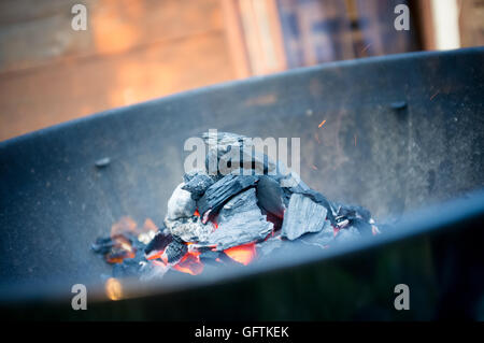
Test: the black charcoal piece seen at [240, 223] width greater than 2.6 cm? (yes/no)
yes
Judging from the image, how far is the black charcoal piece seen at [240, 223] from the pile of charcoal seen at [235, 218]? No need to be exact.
approx. 1 cm
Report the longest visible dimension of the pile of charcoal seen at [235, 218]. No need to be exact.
approx. 30 cm
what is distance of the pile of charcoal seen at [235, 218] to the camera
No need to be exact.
approx. 62 cm
